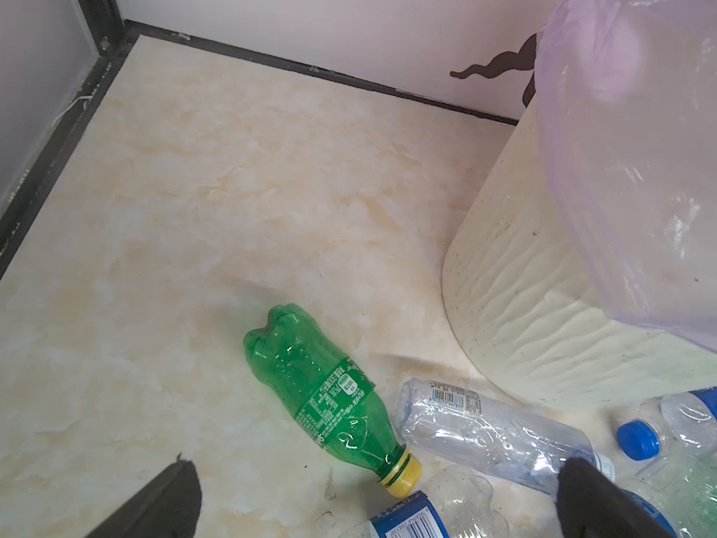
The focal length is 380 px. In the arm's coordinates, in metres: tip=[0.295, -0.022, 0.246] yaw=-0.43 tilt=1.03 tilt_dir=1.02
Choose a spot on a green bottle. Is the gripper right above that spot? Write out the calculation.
Green bottle: at (324, 390)
Spot straight below the gripper: (309, 509)
Error right in the image ≈ 0.002 m
Error up in the image ≈ 0.069 m
Image right, in the arm's axes = (cos(yaw), sin(yaw)) = (cos(-0.43), sin(-0.43)) = (0.909, -0.417)
Image up, in the arm's axes = (-sin(yaw), cos(yaw)) = (0.417, 0.909)
Move = error right · image right + error up · image up = 0.002 · (0.909, -0.417) + 0.069 · (0.417, 0.909) = (0.031, 0.062) m
New position = tip + move = (0.295, -0.022) + (0.031, 0.062) = (0.326, 0.040) m
Distance to move = √(0.031² + 0.062²) = 0.069 m
Lined up (within 0.02 m)? 0.069 ≥ 0.02, so no
